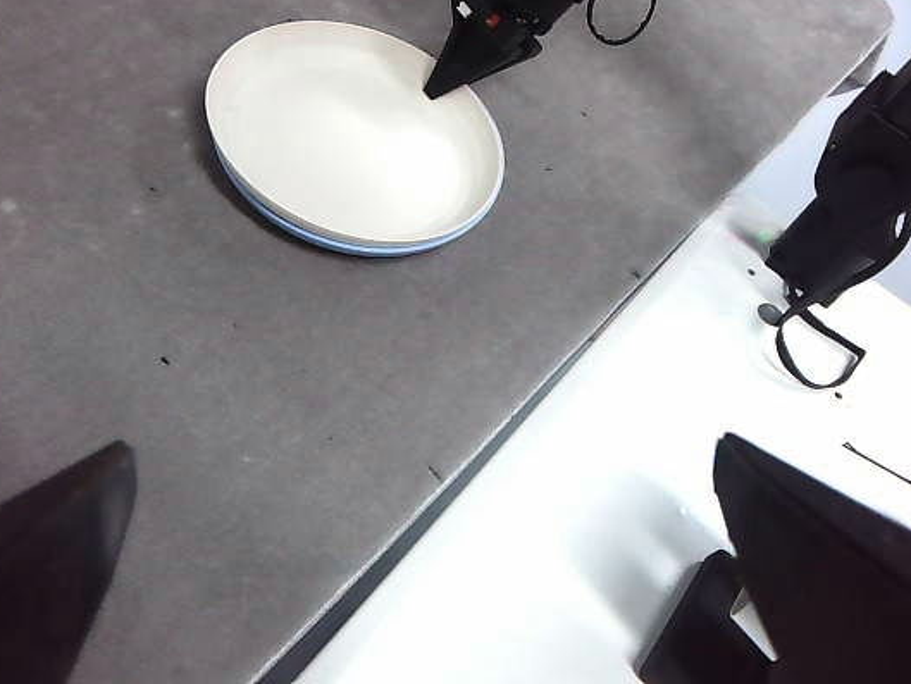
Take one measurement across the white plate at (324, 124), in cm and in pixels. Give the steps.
Physical span ≈ 20.4 cm
Opposite edges: (215, 65), (491, 203)
Apparent span = sqrt((491 - 215)^2 + (203 - 65)^2) = 309 px
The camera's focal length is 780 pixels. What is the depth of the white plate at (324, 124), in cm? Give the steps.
Distance = focal length * physical span / apparent span = 780 * 20.4 / 309 = 51.5 cm
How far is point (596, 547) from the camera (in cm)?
42.6
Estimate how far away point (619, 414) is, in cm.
48.1
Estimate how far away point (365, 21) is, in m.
0.647
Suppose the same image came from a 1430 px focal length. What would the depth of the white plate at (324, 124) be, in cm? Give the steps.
Distance = focal length * physical span / apparent span = 1430 * 20.4 / 309 = 94.4 cm
